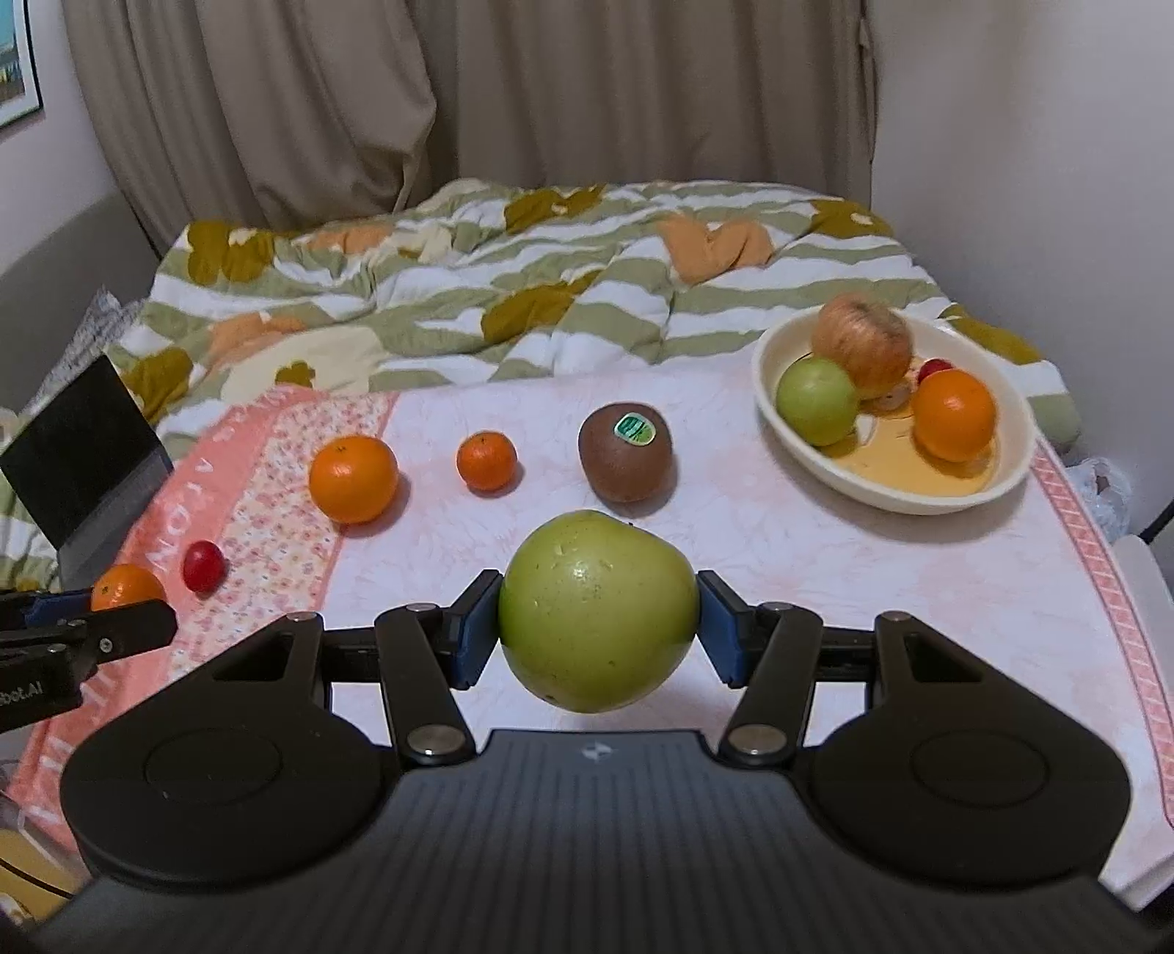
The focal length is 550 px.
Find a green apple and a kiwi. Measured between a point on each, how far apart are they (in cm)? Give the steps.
Green apple: pixel (596, 604), depth ≈ 11.2 cm
Kiwi: pixel (625, 442), depth ≈ 29.0 cm
Offset in the image plane ≈ 4.1 cm
Depth offset = 29.0 - 11.2 = 17.8 cm
Distance = √(offset in the image plane² + depth offset²) = √(4.1² + 17.8²) = 18.3 cm
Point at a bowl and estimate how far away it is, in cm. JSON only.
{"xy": [780, 346], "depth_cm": 36.0}
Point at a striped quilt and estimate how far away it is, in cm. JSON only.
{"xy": [486, 282], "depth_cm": 92.6}
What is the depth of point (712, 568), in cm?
27.2
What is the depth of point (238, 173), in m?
1.136
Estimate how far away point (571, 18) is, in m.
1.020
